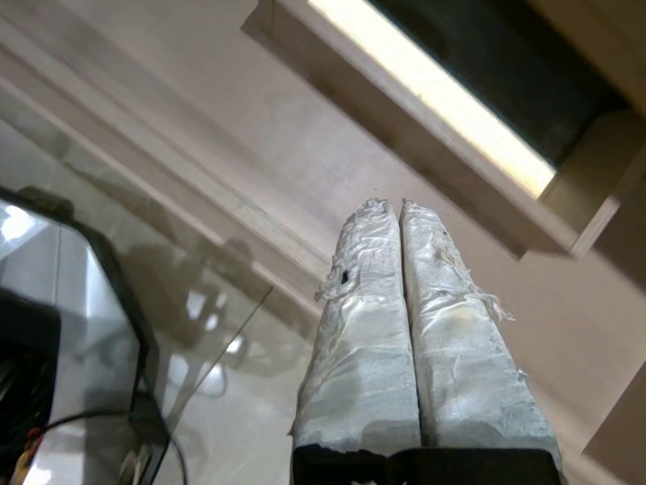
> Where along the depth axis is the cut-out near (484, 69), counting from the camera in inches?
24.1 in
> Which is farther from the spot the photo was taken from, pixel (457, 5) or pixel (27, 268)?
pixel (457, 5)
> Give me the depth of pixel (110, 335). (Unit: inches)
21.5 in
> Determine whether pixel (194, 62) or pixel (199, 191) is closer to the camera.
pixel (199, 191)
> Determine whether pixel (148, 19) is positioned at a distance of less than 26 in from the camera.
yes
